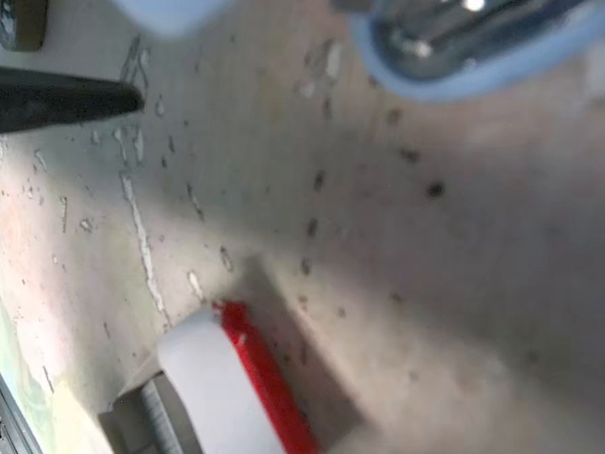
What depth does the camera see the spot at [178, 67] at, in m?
0.085 meters, roughly.
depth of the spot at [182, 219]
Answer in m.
It's about 0.092 meters away.
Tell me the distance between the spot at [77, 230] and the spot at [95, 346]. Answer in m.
Roughly 0.036 meters in a straight line.
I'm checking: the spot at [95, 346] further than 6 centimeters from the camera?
yes
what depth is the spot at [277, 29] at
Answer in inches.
Roughly 2.7 inches from the viewpoint.
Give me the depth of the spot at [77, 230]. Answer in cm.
Its depth is about 13.0 centimeters.
